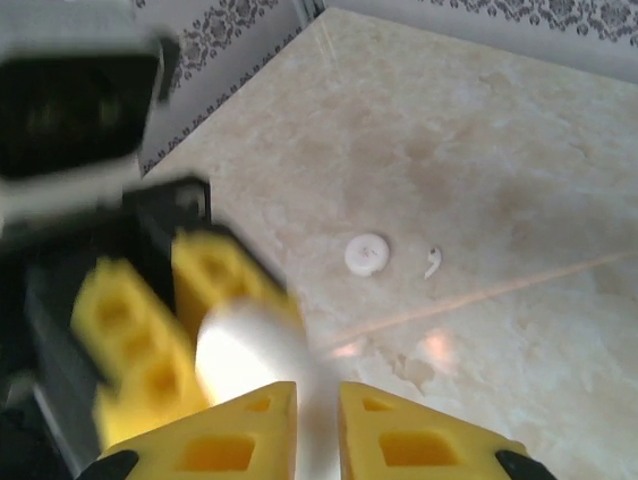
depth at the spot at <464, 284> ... 45.4 cm
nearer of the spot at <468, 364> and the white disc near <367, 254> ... the spot at <468, 364>
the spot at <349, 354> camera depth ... 45.1 cm
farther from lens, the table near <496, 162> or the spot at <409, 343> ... the table near <496, 162>
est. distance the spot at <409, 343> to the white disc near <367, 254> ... 10.3 cm
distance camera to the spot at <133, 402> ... 10.2 cm
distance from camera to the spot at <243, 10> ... 76.3 cm
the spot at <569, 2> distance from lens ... 51.5 cm
